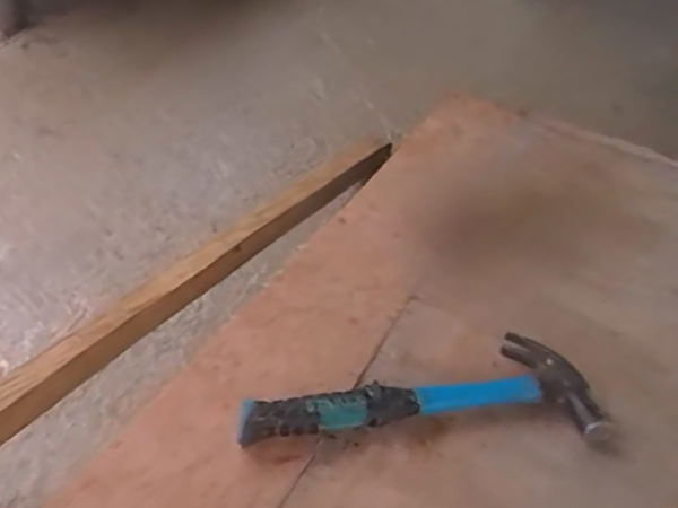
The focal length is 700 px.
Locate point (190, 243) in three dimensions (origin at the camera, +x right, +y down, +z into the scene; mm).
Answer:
(-219, -16, 1035)

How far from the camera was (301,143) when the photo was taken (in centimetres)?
126.6

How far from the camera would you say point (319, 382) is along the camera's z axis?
650 millimetres

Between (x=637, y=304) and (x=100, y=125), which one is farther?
(x=100, y=125)

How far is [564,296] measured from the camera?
844mm

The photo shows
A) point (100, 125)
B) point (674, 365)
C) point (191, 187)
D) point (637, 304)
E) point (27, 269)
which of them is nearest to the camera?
point (674, 365)

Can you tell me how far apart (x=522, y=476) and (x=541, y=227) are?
48.3 cm

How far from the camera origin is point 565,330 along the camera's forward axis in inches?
31.35

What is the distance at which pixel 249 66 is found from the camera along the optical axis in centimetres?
155.7

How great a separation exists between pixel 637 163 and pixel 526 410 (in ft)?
2.491

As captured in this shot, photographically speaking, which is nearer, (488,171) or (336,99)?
(488,171)

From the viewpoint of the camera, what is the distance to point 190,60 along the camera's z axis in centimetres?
155.8

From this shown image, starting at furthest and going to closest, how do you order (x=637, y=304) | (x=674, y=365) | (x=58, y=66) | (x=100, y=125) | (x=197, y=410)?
(x=58, y=66) → (x=100, y=125) → (x=637, y=304) → (x=674, y=365) → (x=197, y=410)

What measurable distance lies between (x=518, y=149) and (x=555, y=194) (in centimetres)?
14.7

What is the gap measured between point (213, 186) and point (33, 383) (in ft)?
1.972

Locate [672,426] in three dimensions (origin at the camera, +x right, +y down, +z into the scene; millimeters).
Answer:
(316, 163, 664)

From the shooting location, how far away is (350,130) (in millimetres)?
1287

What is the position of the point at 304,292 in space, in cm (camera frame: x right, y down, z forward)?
(-3.7, 4.2, 75.9)

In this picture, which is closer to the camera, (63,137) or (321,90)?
(63,137)

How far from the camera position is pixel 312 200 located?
93.4 centimetres

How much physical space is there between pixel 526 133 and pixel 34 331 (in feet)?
2.805

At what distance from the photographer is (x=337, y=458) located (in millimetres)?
574

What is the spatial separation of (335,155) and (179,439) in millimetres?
697
